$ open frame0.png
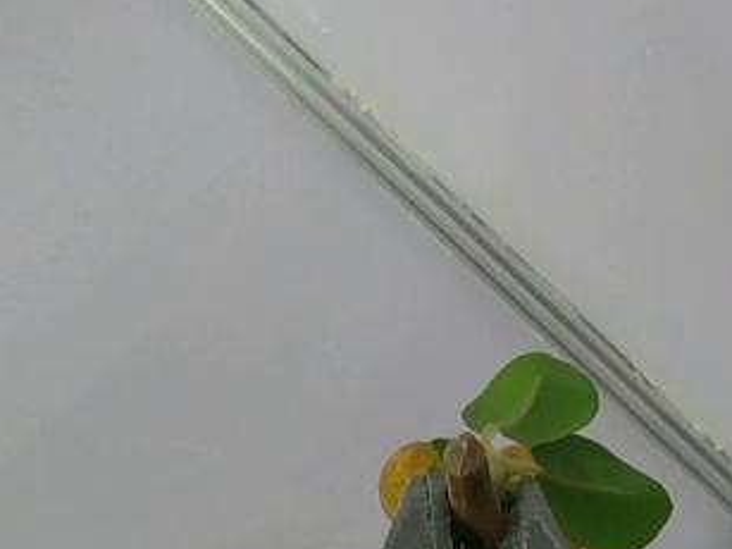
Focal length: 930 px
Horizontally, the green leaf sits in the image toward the right.
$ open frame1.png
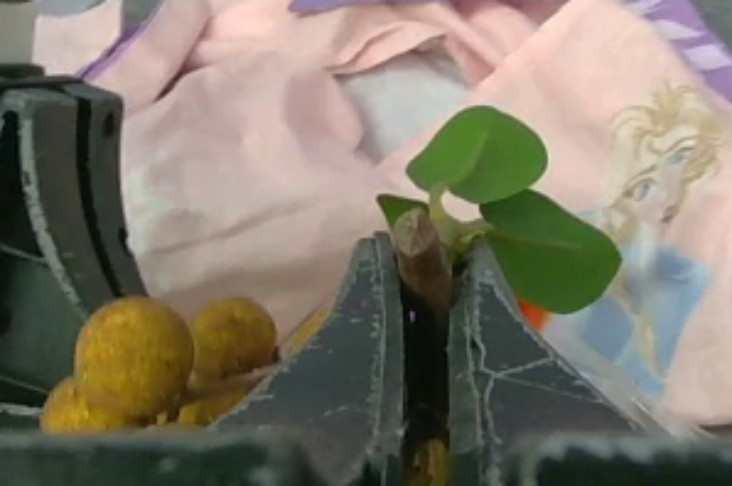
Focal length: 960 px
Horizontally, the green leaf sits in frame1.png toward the right.
